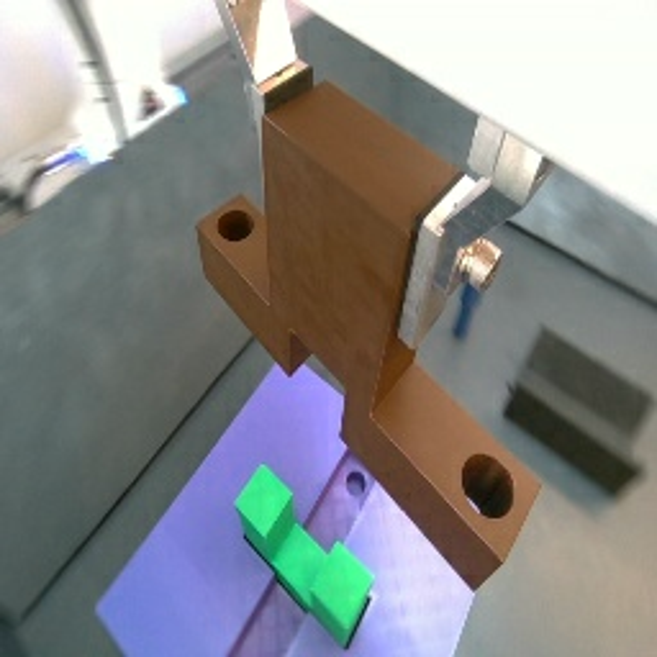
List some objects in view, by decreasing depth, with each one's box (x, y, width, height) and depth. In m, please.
blue object: [452, 282, 28, 57]; 0.448 m
black block: [506, 328, 146, 165]; 0.441 m
purple metal plate: [98, 370, 246, 287]; 0.312 m
green plastic block: [272, 524, 56, 87]; 0.311 m
green plastic block: [236, 465, 59, 97]; 0.287 m
green plastic block: [311, 542, 64, 105]; 0.259 m

